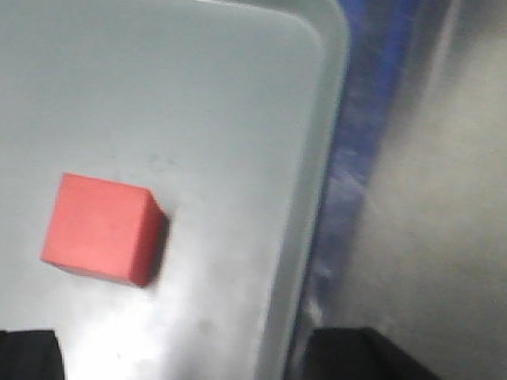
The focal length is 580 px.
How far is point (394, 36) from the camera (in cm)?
25.8
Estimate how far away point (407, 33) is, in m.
0.257
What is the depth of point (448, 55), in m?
0.253
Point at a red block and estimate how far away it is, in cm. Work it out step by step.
Pixel: (99, 227)
Edge pixels: (97, 277), (117, 182)
Size in pixels = √((117 − 97)² + (277 − 182)²) = 97 px
Physical size ≈ 3.6 cm
Depth = focal length × physical size ÷ size in pixels = 580 × 3.6 ÷ 97 = 21.5 cm
